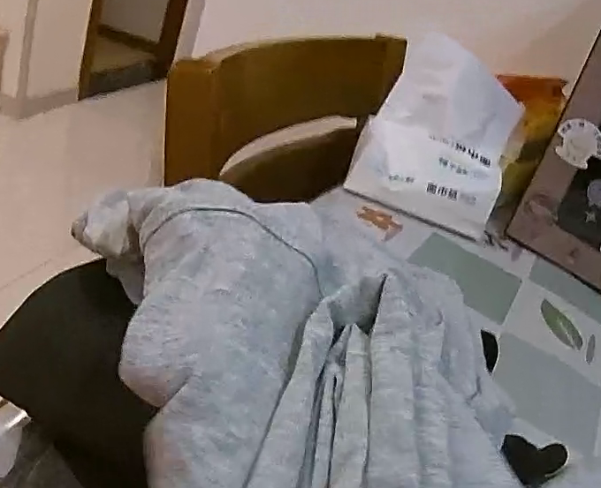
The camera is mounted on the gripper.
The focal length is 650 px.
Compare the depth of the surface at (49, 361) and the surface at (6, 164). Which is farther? The surface at (6, 164), I'd say.
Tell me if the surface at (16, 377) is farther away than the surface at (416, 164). No.
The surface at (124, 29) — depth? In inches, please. It's 137.7 inches away.
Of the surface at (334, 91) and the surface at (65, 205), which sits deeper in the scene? Looks like the surface at (65, 205).
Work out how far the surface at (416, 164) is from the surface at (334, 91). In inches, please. The distance is about 5.6 inches.
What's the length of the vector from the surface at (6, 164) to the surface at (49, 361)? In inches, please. They're about 84.8 inches apart.
